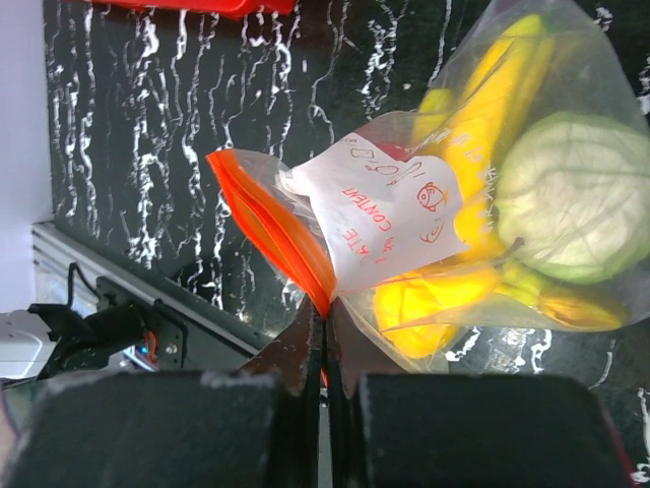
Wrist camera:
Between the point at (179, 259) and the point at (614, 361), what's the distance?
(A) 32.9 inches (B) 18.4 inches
B
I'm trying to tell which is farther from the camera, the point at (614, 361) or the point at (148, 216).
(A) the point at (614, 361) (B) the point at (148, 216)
B
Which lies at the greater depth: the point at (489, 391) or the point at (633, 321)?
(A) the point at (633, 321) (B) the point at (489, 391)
A
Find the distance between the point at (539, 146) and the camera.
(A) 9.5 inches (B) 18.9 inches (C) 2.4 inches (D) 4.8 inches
A
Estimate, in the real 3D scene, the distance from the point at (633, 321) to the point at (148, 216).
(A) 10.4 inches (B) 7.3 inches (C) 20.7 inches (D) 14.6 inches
C
